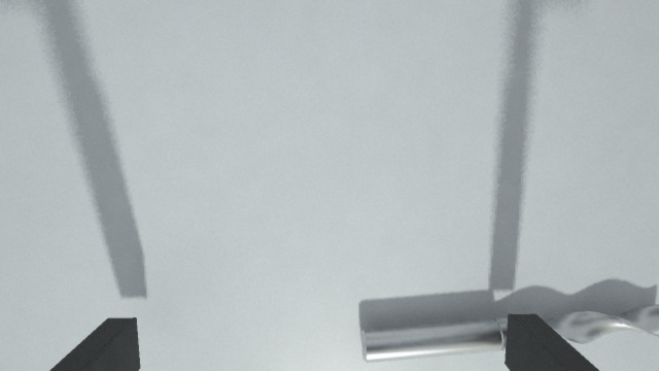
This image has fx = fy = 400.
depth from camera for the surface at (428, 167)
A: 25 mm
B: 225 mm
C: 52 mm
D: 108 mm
D: 108 mm
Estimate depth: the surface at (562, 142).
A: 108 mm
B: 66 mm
A: 108 mm
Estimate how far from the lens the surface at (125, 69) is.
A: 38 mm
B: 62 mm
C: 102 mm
C: 102 mm
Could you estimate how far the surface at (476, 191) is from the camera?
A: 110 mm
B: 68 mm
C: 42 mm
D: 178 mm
A: 110 mm
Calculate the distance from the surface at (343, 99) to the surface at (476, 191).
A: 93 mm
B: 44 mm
B: 44 mm
